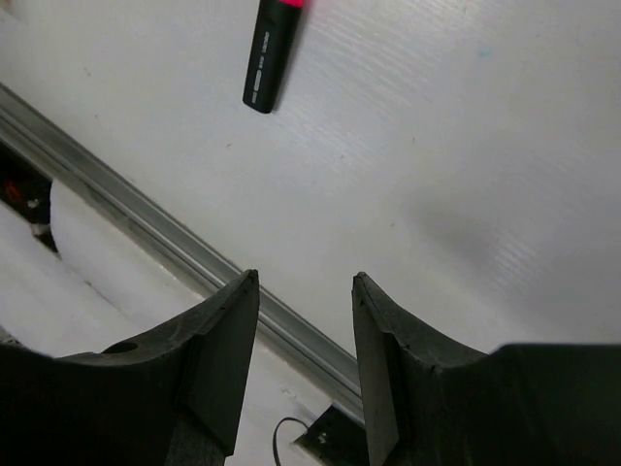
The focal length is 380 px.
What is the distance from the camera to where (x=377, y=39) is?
225 mm

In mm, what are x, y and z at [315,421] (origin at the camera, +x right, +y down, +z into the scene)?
(-3, 204, 403)

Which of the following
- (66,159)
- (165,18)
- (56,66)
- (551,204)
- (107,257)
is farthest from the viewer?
(107,257)

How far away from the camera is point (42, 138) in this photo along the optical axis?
1.420 feet

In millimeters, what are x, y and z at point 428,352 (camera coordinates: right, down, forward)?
(21, 23, 72)

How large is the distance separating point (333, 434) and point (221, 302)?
0.35m

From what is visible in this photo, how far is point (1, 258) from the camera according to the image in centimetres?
62.6

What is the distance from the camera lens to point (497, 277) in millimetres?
254

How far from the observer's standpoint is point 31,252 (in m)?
0.56

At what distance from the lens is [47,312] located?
0.63m

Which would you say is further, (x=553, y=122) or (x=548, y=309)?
(x=548, y=309)

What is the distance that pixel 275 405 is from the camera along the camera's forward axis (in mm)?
430

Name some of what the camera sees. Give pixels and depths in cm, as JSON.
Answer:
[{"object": "metal rail", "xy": [146, 228], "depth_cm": 41.5}]

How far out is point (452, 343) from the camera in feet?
0.26

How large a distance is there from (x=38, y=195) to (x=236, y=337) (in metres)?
0.48

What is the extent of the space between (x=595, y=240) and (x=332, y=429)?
1.001 ft

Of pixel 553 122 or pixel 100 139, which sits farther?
pixel 100 139

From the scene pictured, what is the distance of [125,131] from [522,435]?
39.9 centimetres
